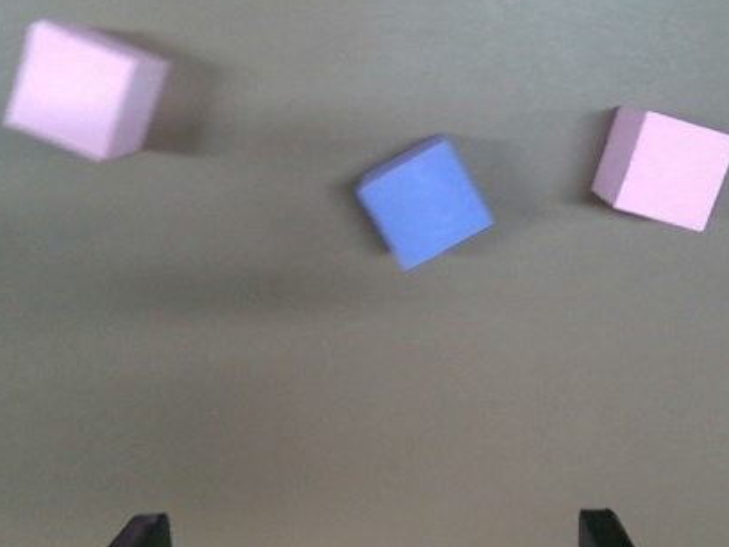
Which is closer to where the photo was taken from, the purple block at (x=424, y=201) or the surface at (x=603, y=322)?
purple block at (x=424, y=201)

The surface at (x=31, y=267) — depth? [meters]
0.510

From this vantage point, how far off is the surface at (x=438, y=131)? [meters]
0.459

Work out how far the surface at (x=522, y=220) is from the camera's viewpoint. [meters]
0.471

